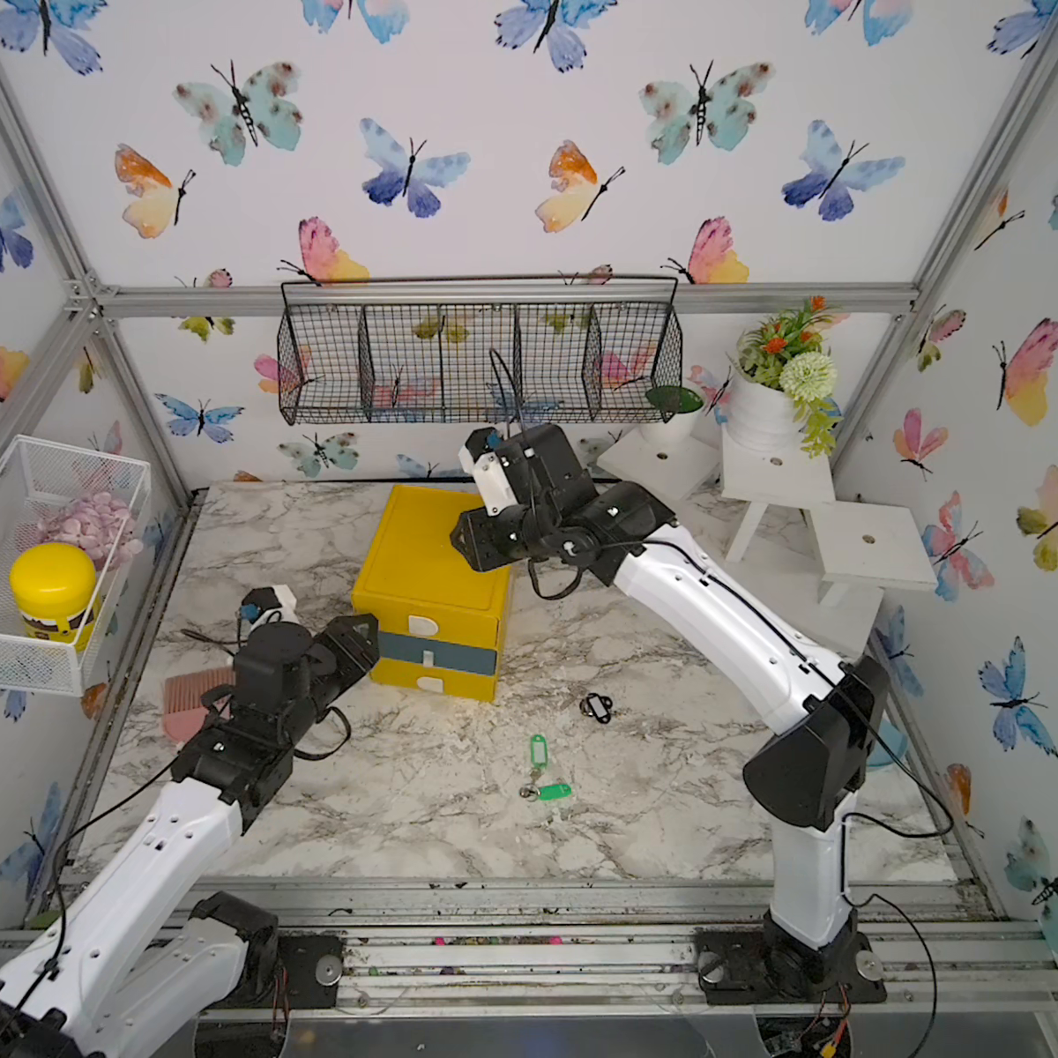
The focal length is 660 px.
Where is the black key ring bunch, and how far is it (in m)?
(597, 705), 0.963 m
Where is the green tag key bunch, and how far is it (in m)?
(532, 792), 0.884 m
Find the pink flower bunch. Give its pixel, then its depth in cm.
(97, 524), 70.1 cm
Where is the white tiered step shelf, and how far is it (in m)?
(828, 565), 0.929 m
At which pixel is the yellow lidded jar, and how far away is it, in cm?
(53, 584), 64.6 cm
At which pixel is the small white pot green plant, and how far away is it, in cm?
(674, 407), 103.8 cm
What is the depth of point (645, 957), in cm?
76.8
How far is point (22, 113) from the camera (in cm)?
79.0
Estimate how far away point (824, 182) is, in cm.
86.4
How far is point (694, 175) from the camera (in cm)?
85.9
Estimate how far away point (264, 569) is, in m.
1.128
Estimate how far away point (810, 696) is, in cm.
48.4
